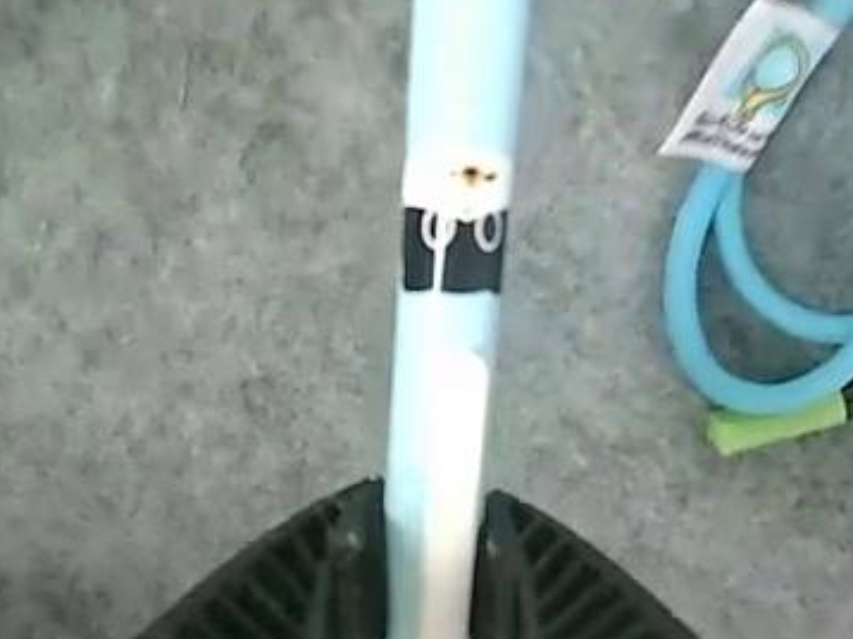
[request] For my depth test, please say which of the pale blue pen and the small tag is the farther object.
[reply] the small tag
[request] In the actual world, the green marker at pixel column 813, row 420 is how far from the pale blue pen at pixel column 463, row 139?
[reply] about 12.7 cm
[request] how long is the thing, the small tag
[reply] about 3.1 cm
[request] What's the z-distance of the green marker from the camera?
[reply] about 21.6 cm
